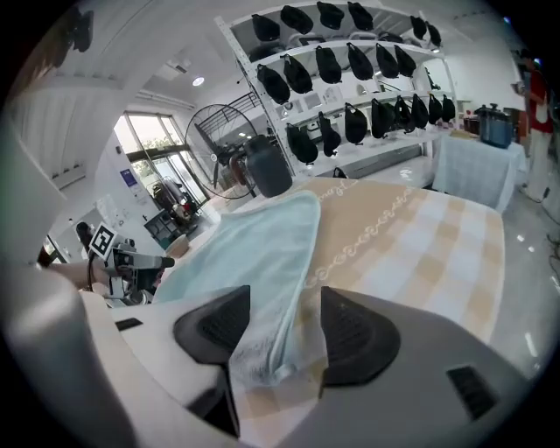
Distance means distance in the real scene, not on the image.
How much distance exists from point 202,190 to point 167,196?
2.395 m

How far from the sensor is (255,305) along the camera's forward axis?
15.6 cm

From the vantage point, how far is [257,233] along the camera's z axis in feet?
0.868

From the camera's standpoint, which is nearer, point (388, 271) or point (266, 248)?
point (388, 271)

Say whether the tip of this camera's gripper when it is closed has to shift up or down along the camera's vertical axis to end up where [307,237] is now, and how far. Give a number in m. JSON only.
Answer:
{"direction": "up", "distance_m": 0.028}

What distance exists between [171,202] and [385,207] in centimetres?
399.6

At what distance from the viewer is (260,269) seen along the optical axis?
8.00 inches

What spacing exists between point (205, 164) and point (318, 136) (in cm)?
506.0

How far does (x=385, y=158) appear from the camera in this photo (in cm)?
141.8

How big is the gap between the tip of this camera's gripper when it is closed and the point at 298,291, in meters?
0.061

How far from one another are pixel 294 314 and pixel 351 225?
6.40 inches

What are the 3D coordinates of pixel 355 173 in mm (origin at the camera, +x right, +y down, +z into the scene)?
(933, -618, 1507)

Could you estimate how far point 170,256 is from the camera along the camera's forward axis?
1.354ft

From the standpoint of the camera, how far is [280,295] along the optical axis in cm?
15.6

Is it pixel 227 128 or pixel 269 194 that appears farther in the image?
pixel 227 128

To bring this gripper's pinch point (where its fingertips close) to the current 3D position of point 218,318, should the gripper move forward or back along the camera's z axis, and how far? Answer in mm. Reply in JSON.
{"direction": "back", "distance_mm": 47}

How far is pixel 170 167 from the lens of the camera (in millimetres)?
3598

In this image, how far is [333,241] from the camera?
19.9cm

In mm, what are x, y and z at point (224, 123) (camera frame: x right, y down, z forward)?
(-2642, -4457, 4880)

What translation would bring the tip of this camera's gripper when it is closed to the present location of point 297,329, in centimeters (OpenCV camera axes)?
(2.2, 6.3, 1.2)

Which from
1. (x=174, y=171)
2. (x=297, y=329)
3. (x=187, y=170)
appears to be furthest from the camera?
(x=187, y=170)

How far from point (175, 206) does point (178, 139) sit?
3706 mm

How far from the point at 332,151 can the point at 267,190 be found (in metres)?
0.584

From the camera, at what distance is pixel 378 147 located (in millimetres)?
759

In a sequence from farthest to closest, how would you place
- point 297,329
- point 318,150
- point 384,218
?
point 318,150 → point 384,218 → point 297,329

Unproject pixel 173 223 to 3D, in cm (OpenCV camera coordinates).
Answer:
(-283.5, 4.2, 285.8)

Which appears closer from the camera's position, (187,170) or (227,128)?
(187,170)
